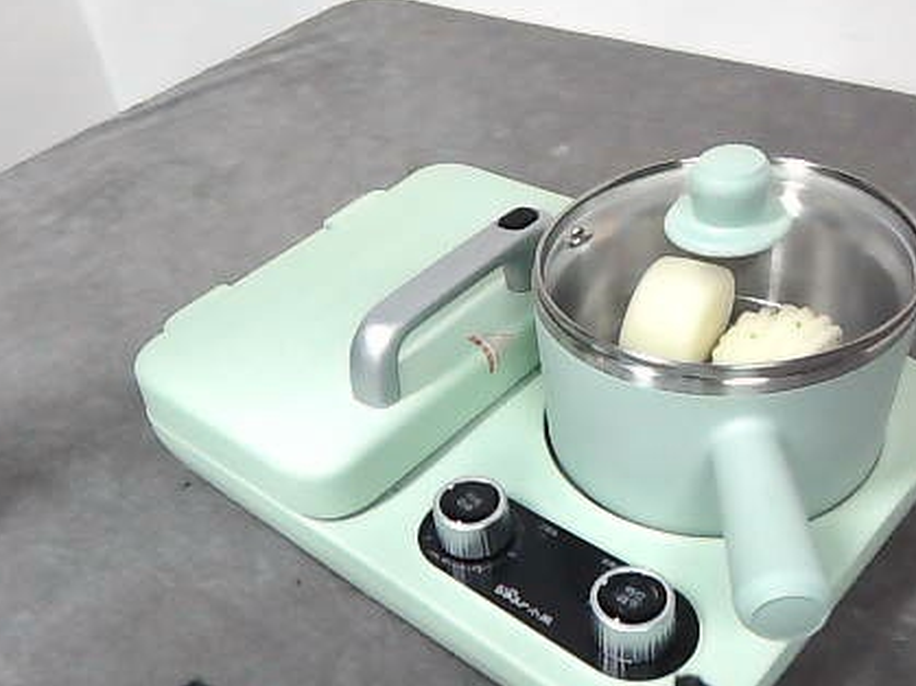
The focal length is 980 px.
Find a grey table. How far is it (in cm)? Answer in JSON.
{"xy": [160, 239], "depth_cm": 78.1}
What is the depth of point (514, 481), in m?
0.461
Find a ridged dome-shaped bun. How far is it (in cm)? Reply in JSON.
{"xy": [779, 335], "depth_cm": 40.8}
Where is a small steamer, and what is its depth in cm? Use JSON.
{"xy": [713, 405], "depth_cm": 36.8}
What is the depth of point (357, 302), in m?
0.522
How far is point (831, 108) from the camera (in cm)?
78.1
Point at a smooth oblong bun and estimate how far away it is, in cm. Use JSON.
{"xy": [676, 306], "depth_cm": 42.9}
